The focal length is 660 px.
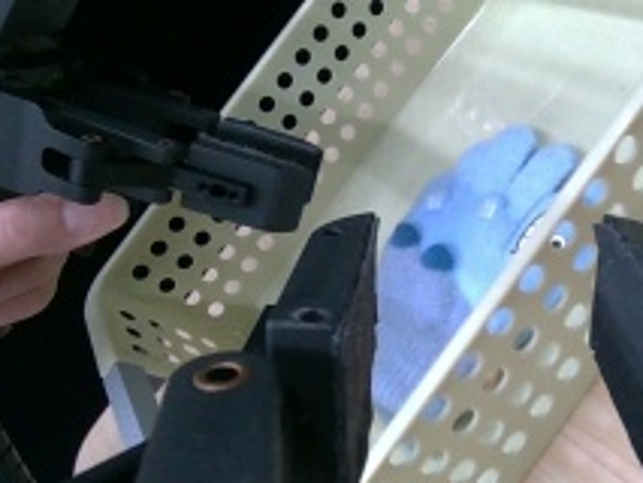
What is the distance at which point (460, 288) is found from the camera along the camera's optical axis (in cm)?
26.7

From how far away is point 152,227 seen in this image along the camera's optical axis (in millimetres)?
340

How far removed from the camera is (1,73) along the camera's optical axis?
222 mm

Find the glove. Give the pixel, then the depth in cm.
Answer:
[469,230], 27.7 cm

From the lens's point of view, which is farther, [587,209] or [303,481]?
[587,209]

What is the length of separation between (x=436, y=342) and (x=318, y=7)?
18.1cm

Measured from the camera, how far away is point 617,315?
0.288 ft

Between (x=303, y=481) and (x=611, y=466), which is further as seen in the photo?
(x=611, y=466)

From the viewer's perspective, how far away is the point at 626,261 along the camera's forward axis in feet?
0.279

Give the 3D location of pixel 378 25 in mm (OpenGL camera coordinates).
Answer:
(32, 117, -350)

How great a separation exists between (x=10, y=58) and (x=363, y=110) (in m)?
0.184

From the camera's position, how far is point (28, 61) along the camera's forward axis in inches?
9.36

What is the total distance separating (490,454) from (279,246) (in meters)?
0.195

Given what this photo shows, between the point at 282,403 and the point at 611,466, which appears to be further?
the point at 611,466

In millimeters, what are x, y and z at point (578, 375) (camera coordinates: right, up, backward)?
(87, -46, -214)

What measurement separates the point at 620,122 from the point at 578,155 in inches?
4.22

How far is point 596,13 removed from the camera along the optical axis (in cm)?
29.9

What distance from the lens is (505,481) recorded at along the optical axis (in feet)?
0.720
